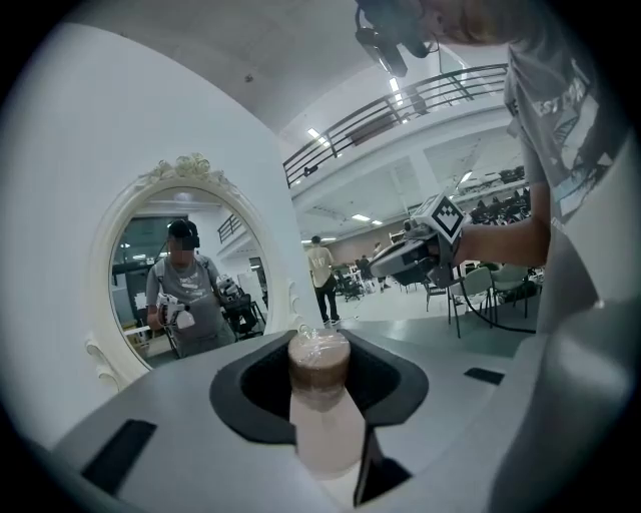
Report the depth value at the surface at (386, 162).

1.90 m

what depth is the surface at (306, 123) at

3.33 m

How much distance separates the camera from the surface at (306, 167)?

2.91 m

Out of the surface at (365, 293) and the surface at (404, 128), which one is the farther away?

the surface at (365, 293)

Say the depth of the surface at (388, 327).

2.31 m

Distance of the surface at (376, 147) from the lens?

1.88 m

